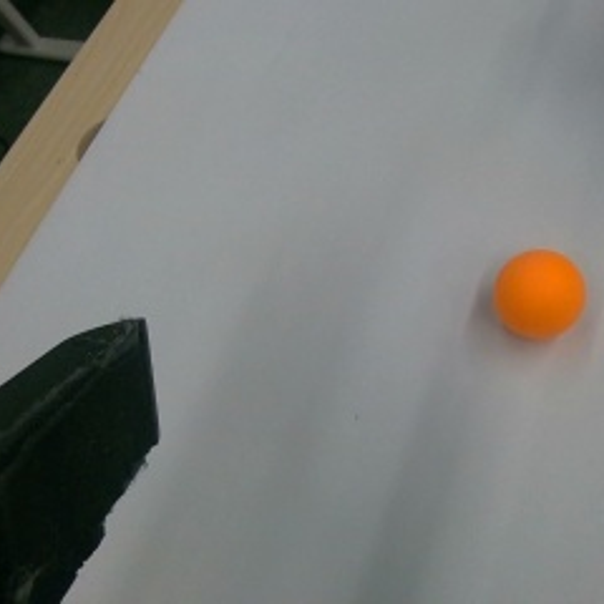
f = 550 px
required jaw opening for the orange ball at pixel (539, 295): 3.9 cm.
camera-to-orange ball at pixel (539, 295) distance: 23.3 cm.
